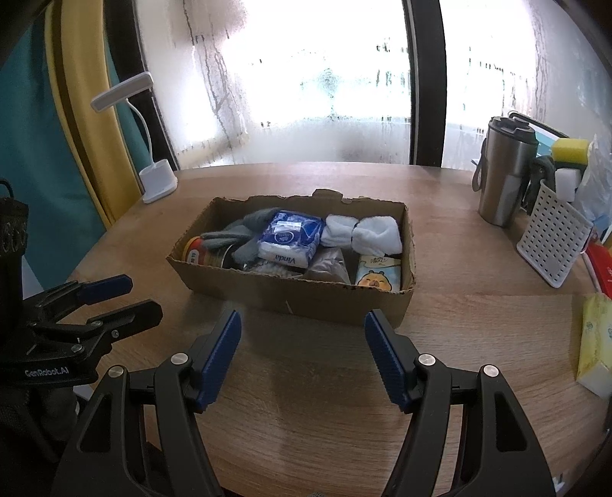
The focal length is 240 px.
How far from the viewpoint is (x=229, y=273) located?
0.686 feet

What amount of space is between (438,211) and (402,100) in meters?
0.29

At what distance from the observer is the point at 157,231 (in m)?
0.41

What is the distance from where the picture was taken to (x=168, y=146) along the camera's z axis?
0.65 metres

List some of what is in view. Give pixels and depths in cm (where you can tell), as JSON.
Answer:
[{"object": "steel tumbler", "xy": [503, 172]}, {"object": "desk lamp", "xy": [153, 180], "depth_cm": 51.1}]

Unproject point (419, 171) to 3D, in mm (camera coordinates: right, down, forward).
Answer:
(252, -170, 441)

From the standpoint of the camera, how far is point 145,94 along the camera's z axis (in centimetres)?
50.3

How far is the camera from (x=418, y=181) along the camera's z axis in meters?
0.41

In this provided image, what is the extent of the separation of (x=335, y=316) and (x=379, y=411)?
3.94 inches

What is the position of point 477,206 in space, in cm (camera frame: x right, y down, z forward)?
(31.2, -7.9, 33.0)

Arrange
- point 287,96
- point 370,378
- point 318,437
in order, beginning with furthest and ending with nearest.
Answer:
point 287,96 > point 370,378 > point 318,437

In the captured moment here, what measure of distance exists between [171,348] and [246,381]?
0.10 m

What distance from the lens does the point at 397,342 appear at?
0.09 metres

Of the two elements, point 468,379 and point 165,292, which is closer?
point 468,379

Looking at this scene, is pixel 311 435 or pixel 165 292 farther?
pixel 165 292

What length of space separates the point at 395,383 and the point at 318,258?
0.549 feet

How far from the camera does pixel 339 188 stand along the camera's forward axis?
0.42 m

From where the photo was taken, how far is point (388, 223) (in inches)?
9.15
